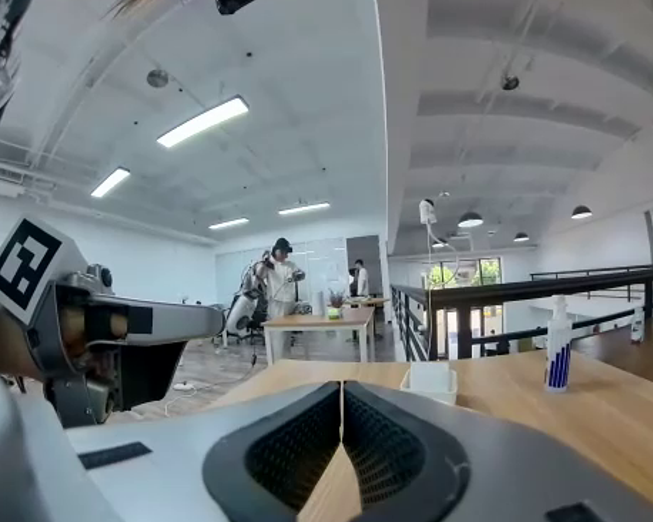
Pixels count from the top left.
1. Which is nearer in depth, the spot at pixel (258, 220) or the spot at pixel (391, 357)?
the spot at pixel (391, 357)
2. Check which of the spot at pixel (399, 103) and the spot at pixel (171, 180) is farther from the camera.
the spot at pixel (171, 180)
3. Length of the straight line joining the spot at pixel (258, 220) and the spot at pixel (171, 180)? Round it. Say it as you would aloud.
two hundred fifty-two centimetres
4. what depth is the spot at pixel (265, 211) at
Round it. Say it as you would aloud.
six hundred nineteen centimetres
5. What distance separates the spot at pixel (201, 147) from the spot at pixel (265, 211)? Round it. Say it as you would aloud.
two hundred seventy-six centimetres
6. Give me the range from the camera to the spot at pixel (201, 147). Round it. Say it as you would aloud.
three hundred fifty-eight centimetres
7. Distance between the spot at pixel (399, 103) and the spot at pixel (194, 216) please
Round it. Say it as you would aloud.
six hundred forty-one centimetres
